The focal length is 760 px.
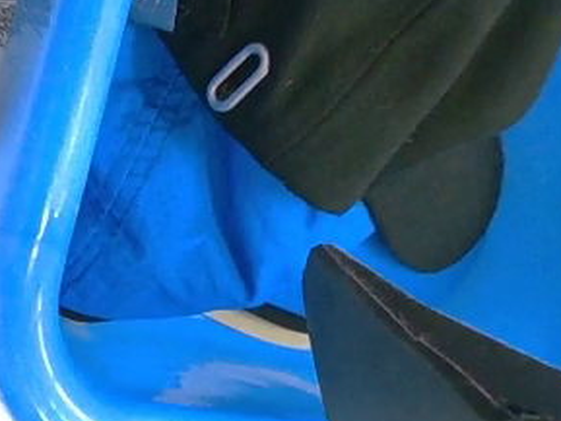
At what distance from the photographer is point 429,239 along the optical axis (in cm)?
35.2

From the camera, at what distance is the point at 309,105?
0.697 ft

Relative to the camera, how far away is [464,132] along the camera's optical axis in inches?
10.38

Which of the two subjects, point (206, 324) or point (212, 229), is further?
point (206, 324)

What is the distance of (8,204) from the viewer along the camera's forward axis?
161mm

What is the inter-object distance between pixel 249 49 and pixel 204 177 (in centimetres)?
5.3

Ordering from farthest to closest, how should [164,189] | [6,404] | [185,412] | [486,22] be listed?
[164,189], [486,22], [185,412], [6,404]

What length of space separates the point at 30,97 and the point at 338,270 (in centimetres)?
8.8

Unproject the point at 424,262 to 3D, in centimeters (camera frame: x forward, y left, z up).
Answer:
(36.4, -6.4, -2.3)

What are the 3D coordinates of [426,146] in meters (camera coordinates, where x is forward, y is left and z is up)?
(0.262, -0.048, 0.022)

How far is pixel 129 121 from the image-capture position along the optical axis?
232mm

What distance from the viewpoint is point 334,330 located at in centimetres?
13.1

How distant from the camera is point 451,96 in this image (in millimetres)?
250

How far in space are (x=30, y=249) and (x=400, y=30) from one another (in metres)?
0.115

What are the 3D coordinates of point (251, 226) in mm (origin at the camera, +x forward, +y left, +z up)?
(256, 10, -5)

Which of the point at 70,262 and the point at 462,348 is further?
the point at 70,262

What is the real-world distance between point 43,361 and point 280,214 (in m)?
0.111

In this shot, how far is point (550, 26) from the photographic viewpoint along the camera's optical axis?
0.250 m

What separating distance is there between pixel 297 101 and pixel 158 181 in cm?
5.5

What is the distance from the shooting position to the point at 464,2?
0.691ft

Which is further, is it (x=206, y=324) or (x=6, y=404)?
(x=206, y=324)

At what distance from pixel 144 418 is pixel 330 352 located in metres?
0.068

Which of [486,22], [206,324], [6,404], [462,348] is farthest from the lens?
[206,324]
